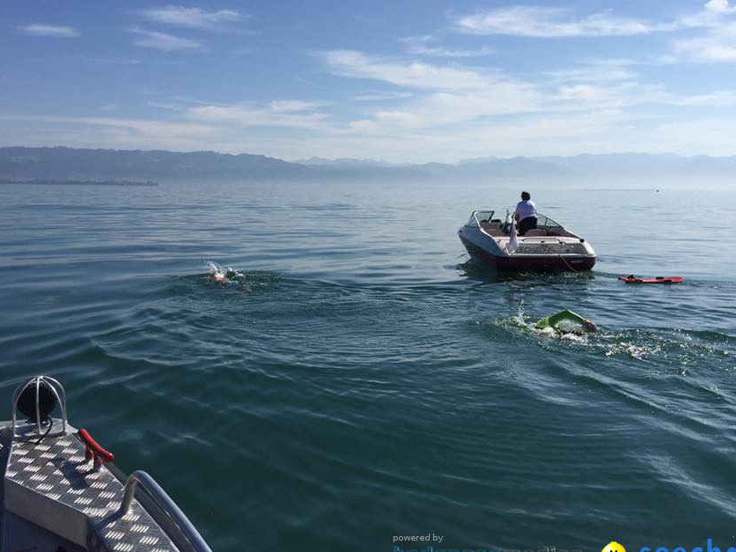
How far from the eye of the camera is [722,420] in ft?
22.9

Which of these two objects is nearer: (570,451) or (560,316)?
(570,451)

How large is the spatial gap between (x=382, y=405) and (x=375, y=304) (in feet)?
19.6

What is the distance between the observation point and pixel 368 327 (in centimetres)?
1128

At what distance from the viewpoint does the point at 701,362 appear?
9.03 metres

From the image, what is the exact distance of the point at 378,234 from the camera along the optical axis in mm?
30108

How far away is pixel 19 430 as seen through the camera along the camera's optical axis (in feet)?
16.5

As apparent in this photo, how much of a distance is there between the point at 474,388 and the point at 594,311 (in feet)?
19.6

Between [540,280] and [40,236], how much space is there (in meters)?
22.3

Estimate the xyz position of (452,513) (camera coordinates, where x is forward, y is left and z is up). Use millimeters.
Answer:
(5177, -754, -2105)

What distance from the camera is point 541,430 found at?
267 inches

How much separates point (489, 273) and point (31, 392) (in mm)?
14686

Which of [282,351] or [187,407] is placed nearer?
[187,407]

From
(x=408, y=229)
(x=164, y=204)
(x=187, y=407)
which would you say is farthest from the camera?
(x=164, y=204)

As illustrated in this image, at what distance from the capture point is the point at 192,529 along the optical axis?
10.4ft

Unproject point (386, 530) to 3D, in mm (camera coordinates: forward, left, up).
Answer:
(4983, -155, -2161)

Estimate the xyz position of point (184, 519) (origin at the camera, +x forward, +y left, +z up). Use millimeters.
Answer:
(3225, 999, -1329)

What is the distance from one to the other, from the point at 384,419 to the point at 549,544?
2676mm

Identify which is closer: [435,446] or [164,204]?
[435,446]

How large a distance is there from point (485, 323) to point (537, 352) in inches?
79.1

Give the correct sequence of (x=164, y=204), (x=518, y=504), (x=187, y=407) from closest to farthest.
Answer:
1. (x=518, y=504)
2. (x=187, y=407)
3. (x=164, y=204)

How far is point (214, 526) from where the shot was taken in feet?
16.6

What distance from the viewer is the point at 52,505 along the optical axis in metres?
4.21
